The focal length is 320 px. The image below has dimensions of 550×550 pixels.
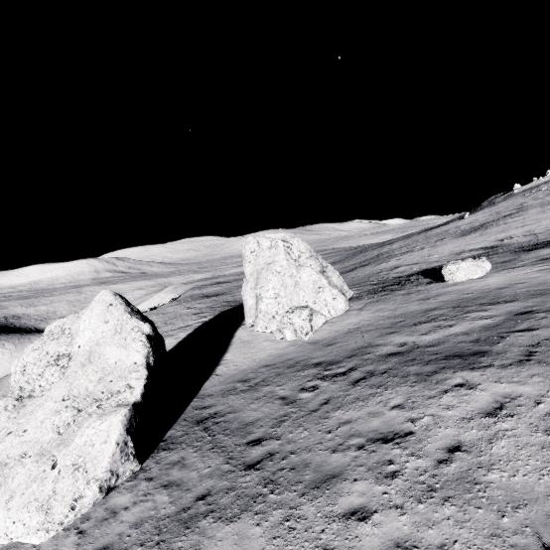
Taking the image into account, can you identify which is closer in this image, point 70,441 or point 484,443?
point 484,443

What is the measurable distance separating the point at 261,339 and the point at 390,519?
14.4 meters

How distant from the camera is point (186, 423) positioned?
39.5ft

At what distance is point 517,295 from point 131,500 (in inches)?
637

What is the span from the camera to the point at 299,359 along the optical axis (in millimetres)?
14405

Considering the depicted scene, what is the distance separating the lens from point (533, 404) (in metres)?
6.63

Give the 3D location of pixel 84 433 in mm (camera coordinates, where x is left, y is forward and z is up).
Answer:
(5600, 9588, -4702)

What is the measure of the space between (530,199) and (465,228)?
14691mm

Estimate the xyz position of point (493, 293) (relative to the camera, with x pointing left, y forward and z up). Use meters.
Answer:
(-10.43, 14.73, -0.91)

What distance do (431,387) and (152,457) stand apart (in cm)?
891

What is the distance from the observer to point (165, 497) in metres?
8.27

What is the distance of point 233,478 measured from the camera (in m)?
8.05

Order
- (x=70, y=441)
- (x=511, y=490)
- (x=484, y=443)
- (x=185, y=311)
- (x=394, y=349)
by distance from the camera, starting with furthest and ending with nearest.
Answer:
(x=185, y=311), (x=394, y=349), (x=70, y=441), (x=484, y=443), (x=511, y=490)

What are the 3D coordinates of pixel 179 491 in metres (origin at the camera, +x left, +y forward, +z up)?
(2.47, 8.32, -5.64)

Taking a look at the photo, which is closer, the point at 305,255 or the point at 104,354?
the point at 104,354

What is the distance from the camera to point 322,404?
9.87m

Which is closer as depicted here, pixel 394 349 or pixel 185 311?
pixel 394 349

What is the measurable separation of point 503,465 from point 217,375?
500 inches

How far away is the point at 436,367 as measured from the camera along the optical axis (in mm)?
9218

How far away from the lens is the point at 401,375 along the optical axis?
9.56 meters

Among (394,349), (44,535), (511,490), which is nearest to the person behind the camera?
(511,490)

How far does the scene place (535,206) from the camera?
40.0 m

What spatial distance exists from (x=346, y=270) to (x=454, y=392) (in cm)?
3306
